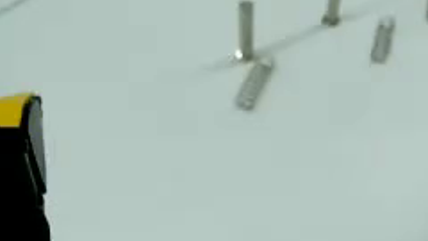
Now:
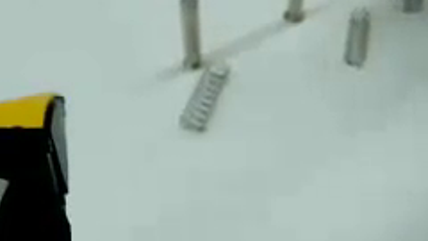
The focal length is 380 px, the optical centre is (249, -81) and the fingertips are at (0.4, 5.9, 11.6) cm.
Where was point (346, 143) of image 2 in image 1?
[378, 133]
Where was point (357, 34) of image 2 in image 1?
[385, 37]
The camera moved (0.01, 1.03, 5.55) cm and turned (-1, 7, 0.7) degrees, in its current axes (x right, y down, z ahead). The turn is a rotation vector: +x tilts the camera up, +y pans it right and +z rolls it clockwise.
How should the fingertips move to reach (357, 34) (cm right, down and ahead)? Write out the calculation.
Same point in image 1: (385, 37)
Lens distortion: too large to triangulate
Estimated depth: about 27.6 cm
Right of the camera: about 8.3 cm
Down from the camera: about 8.9 cm
Offset = (right, down, depth) - fingertips = (8.3, 8.9, 27.6) - (0.4, 5.9, 11.6) = (7.9, 3.0, 16.0) cm
Would closing now pinch that exact spot? no
